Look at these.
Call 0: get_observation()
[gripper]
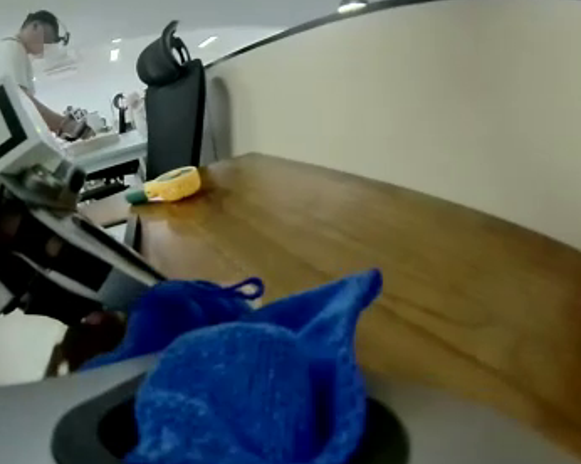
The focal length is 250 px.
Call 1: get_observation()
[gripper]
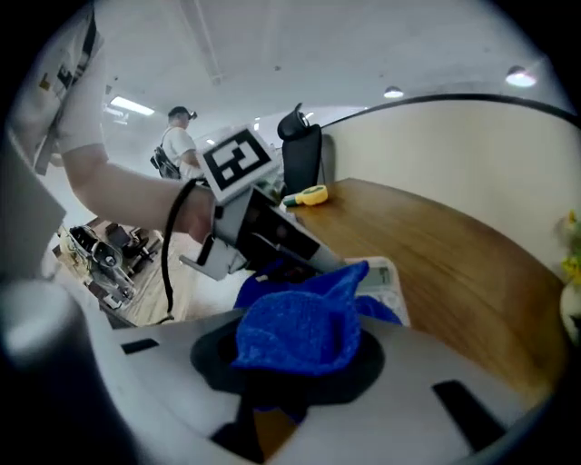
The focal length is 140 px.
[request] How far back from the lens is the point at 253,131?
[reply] It's about 10 cm away.
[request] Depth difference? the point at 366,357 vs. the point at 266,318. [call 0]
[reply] That's about 5 cm.
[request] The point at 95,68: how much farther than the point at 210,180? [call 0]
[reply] My estimate is 264 cm.
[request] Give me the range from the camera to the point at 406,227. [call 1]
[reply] 22 cm.
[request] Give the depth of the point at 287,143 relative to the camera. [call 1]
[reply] The camera is 85 cm from the point at 287,143.
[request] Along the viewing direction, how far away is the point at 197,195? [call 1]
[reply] 13 cm from the camera.
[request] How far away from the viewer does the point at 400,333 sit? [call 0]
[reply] Looks like 17 cm.
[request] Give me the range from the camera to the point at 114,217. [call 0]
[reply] Roughly 35 cm.
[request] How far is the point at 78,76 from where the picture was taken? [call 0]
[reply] Around 303 cm.
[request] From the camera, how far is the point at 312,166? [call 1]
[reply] Close to 64 cm.
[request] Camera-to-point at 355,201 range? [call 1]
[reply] Approximately 36 cm.
